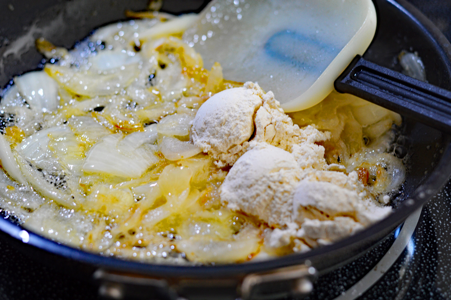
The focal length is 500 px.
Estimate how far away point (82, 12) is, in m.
0.33
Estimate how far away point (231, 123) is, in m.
0.24
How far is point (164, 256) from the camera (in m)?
0.22
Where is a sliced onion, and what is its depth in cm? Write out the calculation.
Location: (93, 80)
Endpoints: (45, 71), (134, 79)
Span in the image = √((134 − 45)² + (79 − 71)²) = 89 px
True span ≈ 5.2 cm
Distance from the camera = focal length × true span / span in the image = 500 × 5.2 / 89 = 29.2 cm
